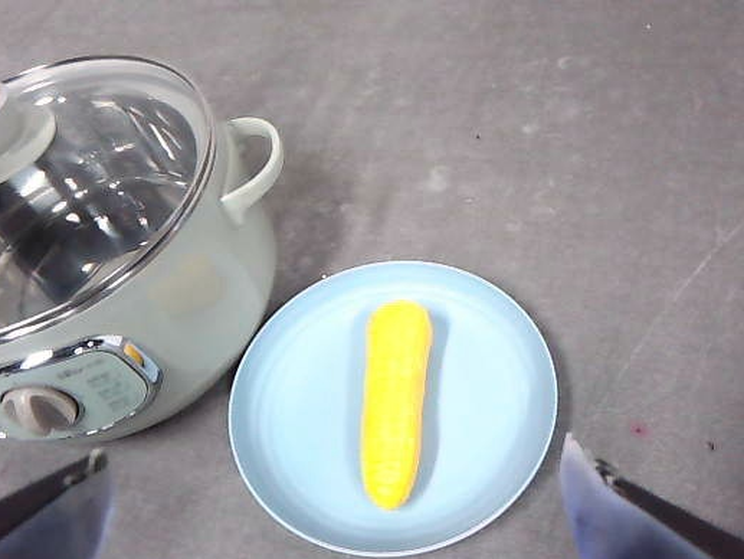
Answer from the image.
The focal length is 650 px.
(1) How far away along the pointing direction is the corn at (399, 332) from the gripper fingertips?
Solution: 26 cm or so.
(2) remaining gripper advance to the lid at (35, 198)?
Solution: Estimated 37 cm.
(3) I want to know how far the plate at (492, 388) is from the camera.
Solution: The plate sits about 40 cm away.
(4) I need to center on the corn. Shift left or right?
Solution: Easy: right.
(5) Which way should I jog the tool to line it up with the plate, left or right?
Solution: The answer is right.
